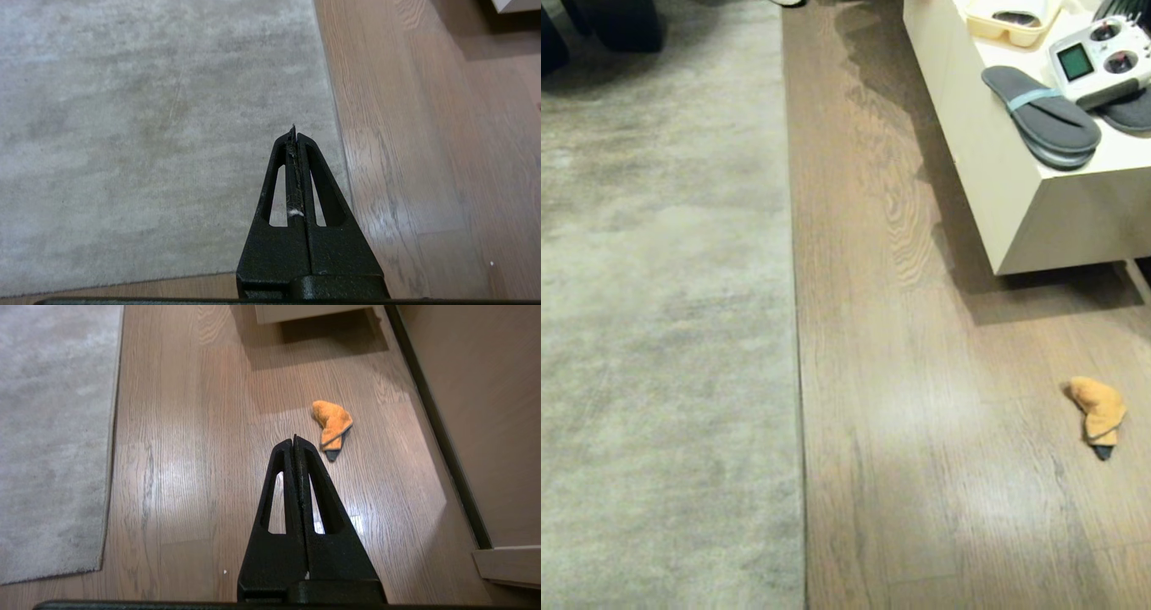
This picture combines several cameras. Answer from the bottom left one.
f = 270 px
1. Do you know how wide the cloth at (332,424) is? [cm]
8.5
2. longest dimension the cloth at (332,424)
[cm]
13.2
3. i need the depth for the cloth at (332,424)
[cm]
70.0
